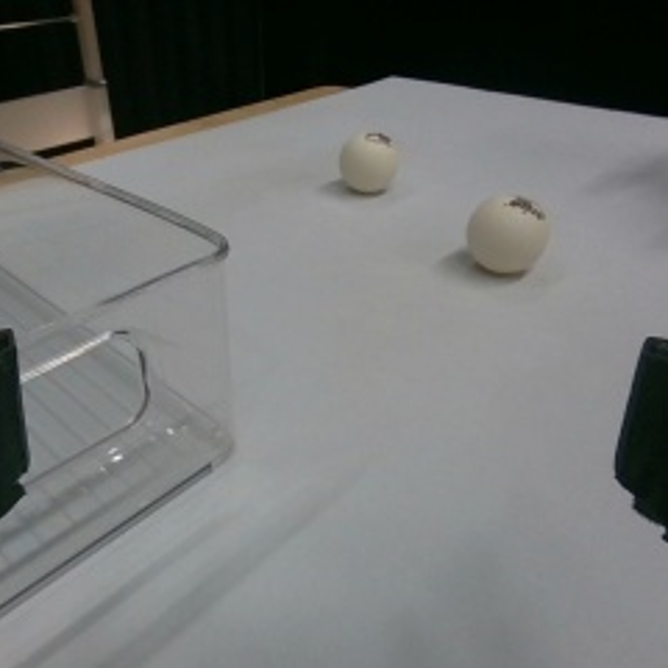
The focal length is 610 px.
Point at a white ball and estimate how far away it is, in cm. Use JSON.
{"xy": [507, 232], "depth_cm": 29.5}
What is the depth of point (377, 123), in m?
0.558
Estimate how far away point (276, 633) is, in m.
0.160
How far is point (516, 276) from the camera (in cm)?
31.6
